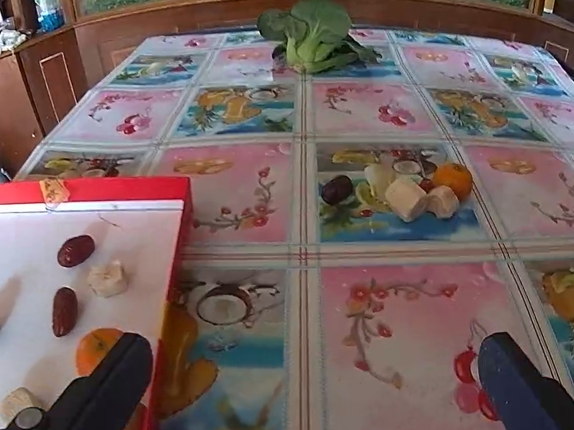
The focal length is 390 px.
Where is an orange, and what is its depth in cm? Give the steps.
Location: (452, 179)
Opposite edges: (436, 168), (473, 190)
Apparent size = √((473 - 436)² + (190 - 168)²) = 43 px
Physical size ≈ 3.3 cm
Distance = focal length × physical size / apparent size = 390 × 3.3 / 43 = 29.9 cm
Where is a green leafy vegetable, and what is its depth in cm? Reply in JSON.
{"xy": [315, 37], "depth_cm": 44.8}
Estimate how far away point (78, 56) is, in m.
1.163
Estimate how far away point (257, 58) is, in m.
0.524
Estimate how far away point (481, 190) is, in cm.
30.3
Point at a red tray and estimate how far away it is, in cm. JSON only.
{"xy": [139, 274], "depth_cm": 22.9}
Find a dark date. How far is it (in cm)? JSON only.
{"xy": [335, 190], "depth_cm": 28.2}
